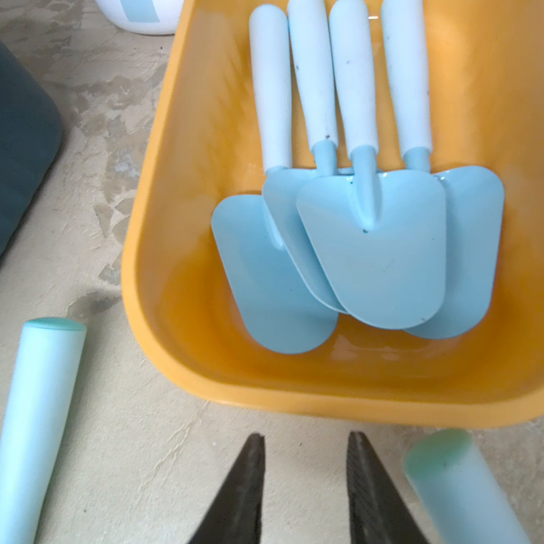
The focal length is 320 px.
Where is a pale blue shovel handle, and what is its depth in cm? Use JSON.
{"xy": [405, 92], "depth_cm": 17.9}
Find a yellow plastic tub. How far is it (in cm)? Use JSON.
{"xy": [511, 110], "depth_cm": 15.3}
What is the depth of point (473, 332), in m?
0.149
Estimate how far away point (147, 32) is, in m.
0.236
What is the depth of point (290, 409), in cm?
9.5
